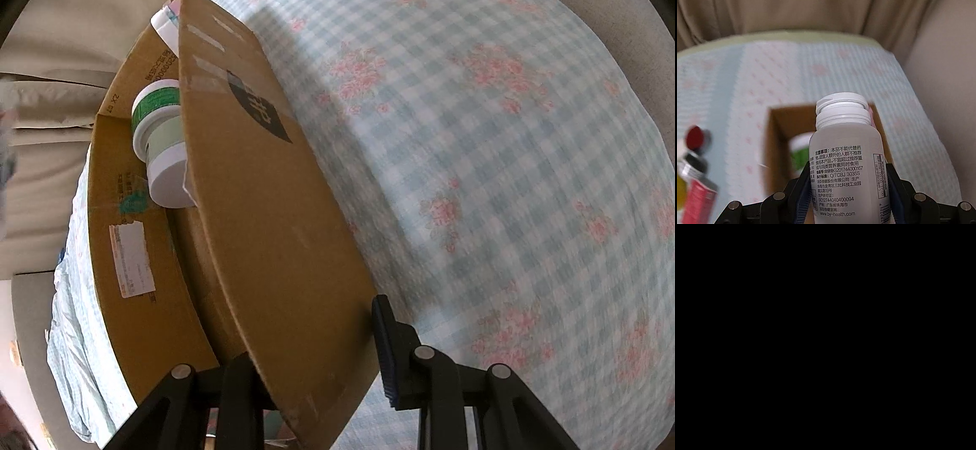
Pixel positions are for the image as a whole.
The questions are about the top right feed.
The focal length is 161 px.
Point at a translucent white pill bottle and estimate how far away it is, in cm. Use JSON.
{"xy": [847, 174], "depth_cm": 8.0}
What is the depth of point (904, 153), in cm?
37.4
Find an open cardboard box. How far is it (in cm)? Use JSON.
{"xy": [772, 149], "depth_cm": 21.5}
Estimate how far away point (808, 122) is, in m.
0.278
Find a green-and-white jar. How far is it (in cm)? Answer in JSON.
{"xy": [799, 153], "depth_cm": 24.2}
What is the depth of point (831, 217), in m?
0.076
